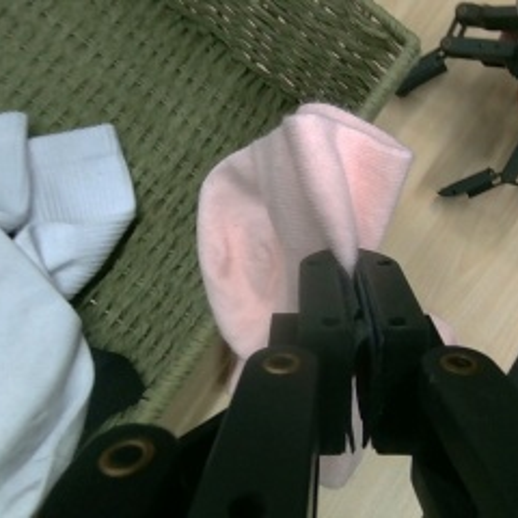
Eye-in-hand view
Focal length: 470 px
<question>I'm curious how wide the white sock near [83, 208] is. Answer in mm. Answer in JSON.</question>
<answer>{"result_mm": 55}</answer>
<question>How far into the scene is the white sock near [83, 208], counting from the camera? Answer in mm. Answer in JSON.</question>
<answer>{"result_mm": 277}</answer>
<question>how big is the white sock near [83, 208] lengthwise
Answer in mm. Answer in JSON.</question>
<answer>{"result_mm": 101}</answer>
